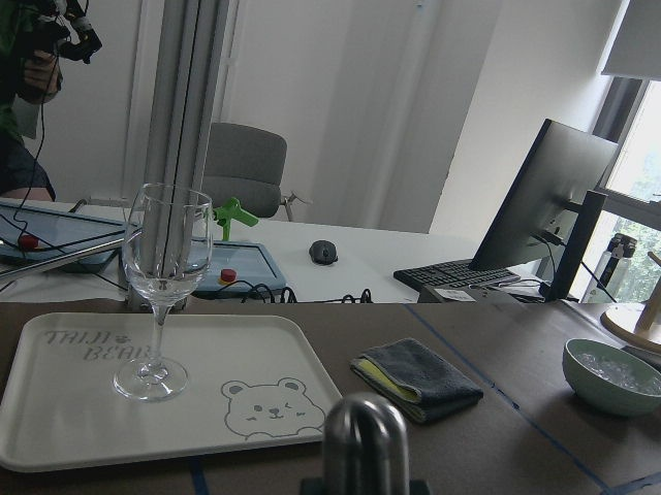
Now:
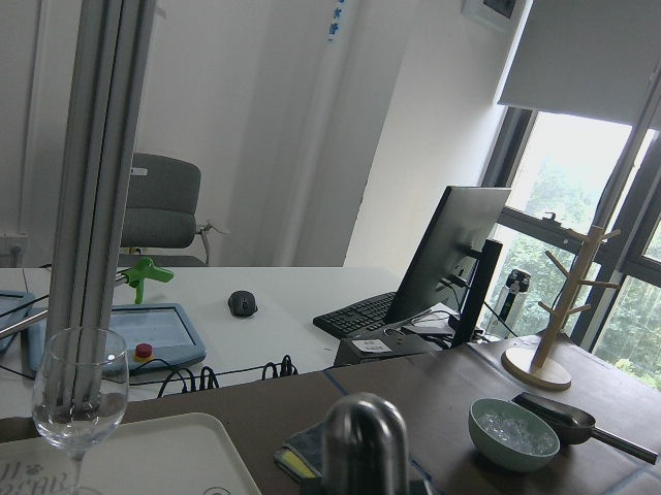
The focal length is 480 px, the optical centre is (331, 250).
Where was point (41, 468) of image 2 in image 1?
[129, 339]
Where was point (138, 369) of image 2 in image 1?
[222, 290]
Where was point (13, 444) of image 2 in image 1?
[105, 318]
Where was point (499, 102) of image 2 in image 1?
[603, 72]
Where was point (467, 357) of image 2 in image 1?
[561, 312]
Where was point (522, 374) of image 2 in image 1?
[624, 334]
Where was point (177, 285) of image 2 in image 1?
[261, 232]
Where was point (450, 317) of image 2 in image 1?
[542, 284]
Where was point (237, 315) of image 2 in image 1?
[317, 261]
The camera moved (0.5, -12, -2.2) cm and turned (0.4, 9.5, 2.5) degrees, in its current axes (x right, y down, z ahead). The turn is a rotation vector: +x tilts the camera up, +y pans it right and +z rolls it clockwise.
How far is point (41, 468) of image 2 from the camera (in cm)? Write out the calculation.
Same point in image 1: (129, 339)
Lens distortion: small
Corrected for the turn = (129, 339) rotated by (-0.4, -9.5, -2.5) degrees = (32, 362)
Parallax in y = 362 - 468 = -106 px
Pixels from centre = 362 - 250 = 112 px
Depth = (focal length * move down - pixels from centre * move ahead) / parallax = (480 * (-12) - 112 * (-2.2)) / (-106) = (-5760 - (-246.4)) / (-106) = -5513.6 / (-106) = 52.0 cm
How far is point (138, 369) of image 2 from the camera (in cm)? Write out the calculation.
Same point in image 1: (222, 290)
Lens distortion: small
Corrected for the turn = (222, 290) rotated by (-0.4, -9.5, -2.5) degrees = (136, 302)
Parallax in y = 302 - 369 = -67 px
Pixels from centre = 302 - 250 = 52 px
Depth = (focal length * move down - pixels from centre * move ahead) / parallax = (480 * (-12) - 52 * (-2.2)) / (-67) = (-5760 - (-114.4)) / (-67) = -5645.6 / (-67) = 84.3 cm
